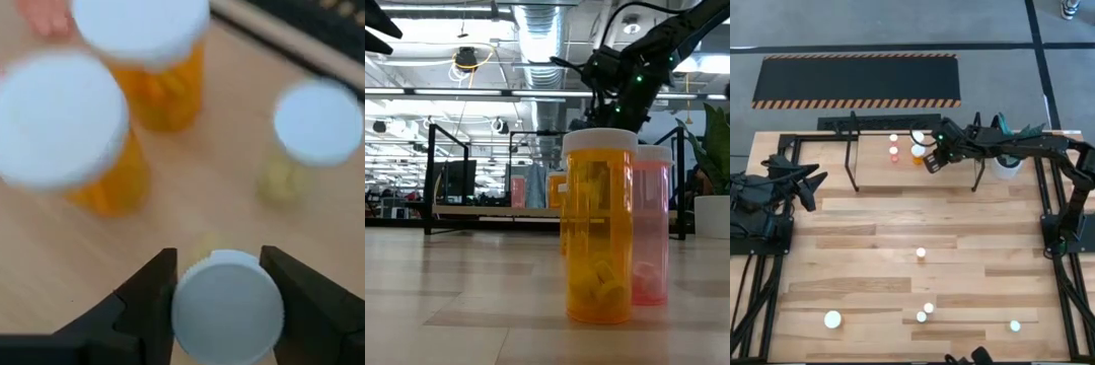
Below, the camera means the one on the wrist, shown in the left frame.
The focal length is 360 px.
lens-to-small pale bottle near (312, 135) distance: 106 millimeters.
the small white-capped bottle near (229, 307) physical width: 27 millimeters.
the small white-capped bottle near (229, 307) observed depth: 87 millimeters.
